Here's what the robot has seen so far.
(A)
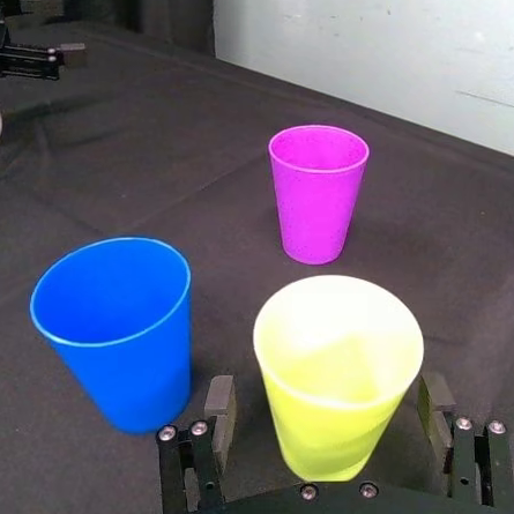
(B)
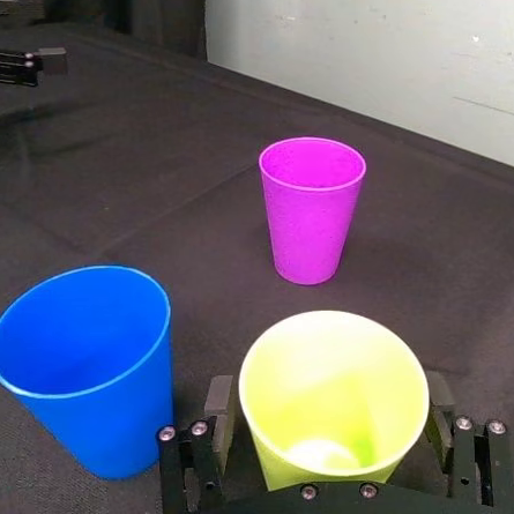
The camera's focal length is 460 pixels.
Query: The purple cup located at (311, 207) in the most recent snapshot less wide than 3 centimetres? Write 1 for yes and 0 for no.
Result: 0
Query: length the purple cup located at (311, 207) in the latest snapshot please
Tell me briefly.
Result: I make the purple cup located at (311, 207) in the latest snapshot about 9.7 centimetres.
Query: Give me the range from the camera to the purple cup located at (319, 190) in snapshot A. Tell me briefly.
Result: It's roughly 27.4 centimetres from the lens.
